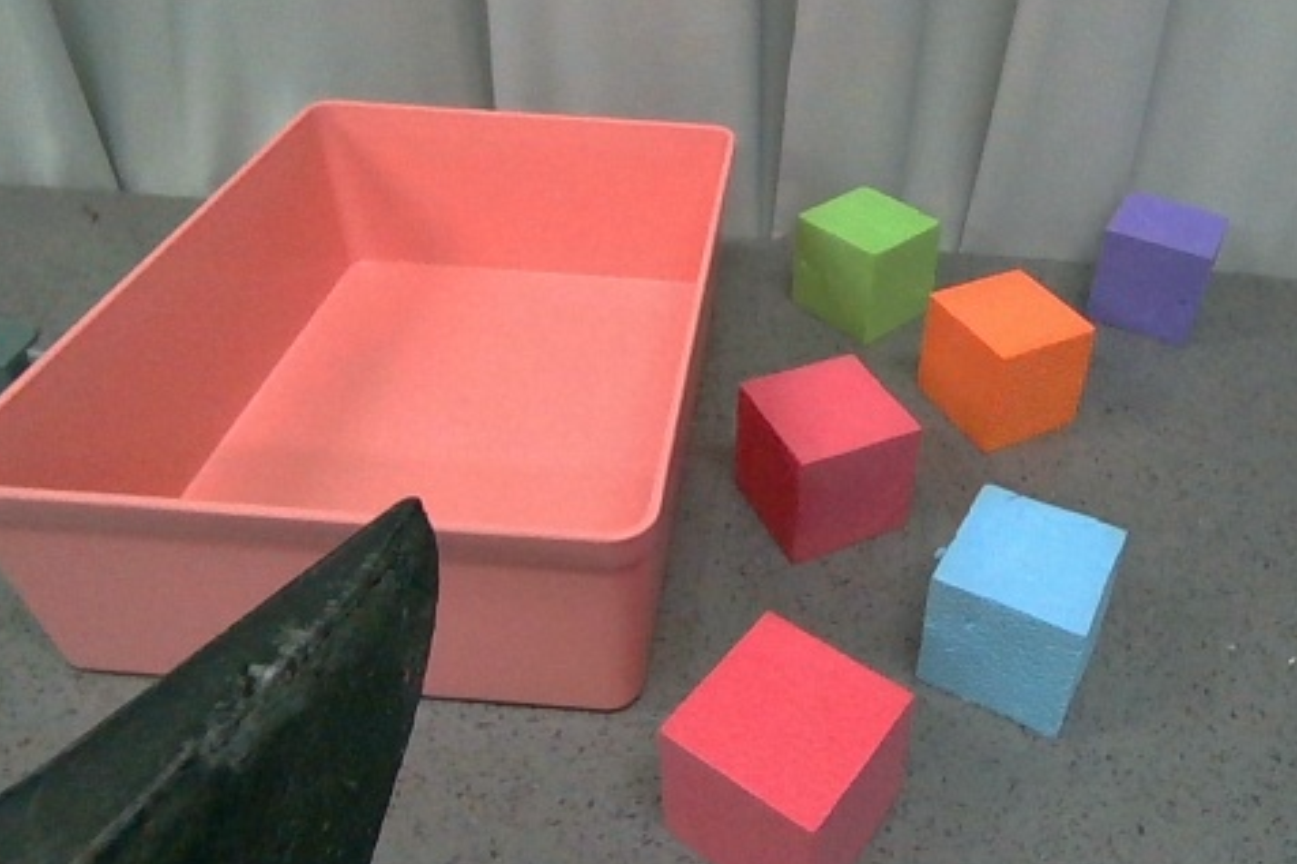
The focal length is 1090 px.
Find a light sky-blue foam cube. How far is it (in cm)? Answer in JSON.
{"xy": [1017, 600], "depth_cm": 38.8}
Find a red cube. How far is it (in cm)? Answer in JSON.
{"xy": [780, 750], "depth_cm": 33.2}
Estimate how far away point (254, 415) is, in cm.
53.5
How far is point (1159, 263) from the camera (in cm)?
62.4
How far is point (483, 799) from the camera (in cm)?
37.6
